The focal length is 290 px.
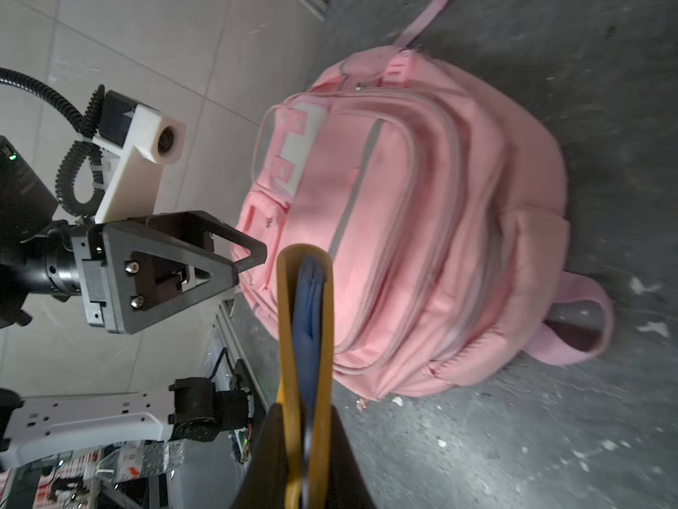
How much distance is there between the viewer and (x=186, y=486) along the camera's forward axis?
71.2cm

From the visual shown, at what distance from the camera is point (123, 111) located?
0.18 metres

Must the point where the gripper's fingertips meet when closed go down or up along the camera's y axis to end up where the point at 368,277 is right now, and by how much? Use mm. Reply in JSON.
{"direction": "up", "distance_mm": 32}

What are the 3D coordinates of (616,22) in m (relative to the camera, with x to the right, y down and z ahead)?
(0.203, -0.161, 0.239)

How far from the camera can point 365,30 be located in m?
0.49

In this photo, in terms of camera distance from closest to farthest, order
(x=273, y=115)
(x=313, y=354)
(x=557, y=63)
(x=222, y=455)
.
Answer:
1. (x=313, y=354)
2. (x=557, y=63)
3. (x=273, y=115)
4. (x=222, y=455)

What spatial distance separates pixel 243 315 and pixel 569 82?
624 mm

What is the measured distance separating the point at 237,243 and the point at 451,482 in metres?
0.27

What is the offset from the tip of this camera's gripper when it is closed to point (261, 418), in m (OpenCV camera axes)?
(-0.126, 0.218, 0.393)

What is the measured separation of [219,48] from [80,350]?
0.72 metres

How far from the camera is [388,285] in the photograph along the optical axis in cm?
24.5

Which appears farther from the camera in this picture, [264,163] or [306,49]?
[306,49]

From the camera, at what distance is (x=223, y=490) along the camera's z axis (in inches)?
21.78

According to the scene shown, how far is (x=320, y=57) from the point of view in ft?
1.97

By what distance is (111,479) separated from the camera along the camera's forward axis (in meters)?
0.62

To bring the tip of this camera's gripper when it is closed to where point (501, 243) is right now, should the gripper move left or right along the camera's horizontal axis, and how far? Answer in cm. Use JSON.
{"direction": "right", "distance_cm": 12.0}

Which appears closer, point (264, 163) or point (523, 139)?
point (523, 139)

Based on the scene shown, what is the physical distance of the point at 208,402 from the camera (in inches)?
18.06

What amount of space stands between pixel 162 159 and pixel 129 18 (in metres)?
0.52

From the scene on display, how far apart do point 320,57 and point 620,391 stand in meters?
0.65

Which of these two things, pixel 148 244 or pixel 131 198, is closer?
pixel 148 244

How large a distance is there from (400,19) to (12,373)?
3.224 feet

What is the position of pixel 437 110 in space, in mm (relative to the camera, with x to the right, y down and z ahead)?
(77, -109, 240)

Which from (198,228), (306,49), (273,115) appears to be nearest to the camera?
(198,228)

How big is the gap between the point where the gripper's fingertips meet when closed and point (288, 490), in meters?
0.03

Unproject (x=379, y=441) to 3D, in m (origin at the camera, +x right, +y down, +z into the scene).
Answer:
(0.042, 0.190, 0.318)

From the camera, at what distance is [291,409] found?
7.4cm
